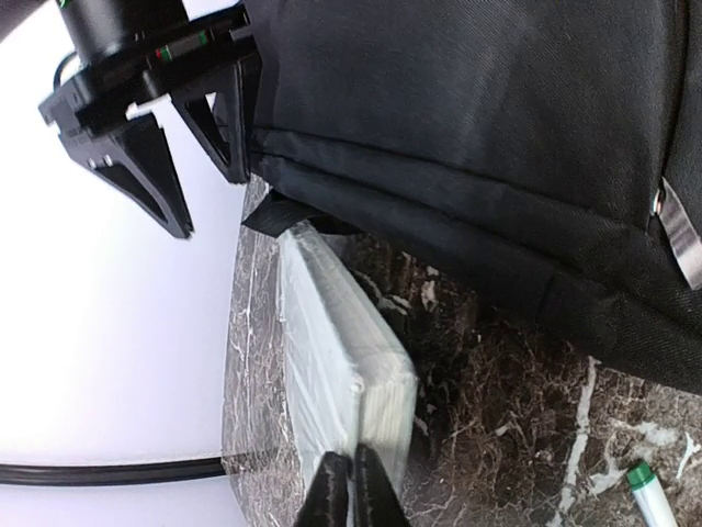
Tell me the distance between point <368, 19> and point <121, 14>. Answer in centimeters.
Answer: 10.9 cm
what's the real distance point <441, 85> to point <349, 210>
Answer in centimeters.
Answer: 6.8 cm
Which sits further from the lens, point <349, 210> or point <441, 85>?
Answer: Point <349, 210>
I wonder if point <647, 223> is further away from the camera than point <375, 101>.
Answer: No
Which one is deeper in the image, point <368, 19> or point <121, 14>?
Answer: Point <368, 19>
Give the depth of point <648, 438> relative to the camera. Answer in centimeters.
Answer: 9.4 cm
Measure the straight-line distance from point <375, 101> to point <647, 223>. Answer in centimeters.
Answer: 11.9 cm
